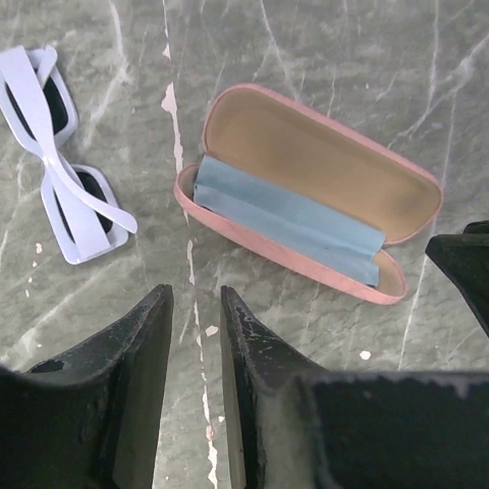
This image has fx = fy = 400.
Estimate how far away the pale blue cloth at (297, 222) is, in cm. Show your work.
True size ≈ 13.4 cm
Edges: (197, 176), (373, 257)
Size in pixels = √((373 − 197)² + (257 − 176)²) = 194 px
Depth = focal length × true size ÷ size in pixels = 400 × 13.4 ÷ 194 = 27.6 cm
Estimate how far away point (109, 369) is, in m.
0.073
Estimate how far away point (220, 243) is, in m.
0.280
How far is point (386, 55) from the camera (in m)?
0.303
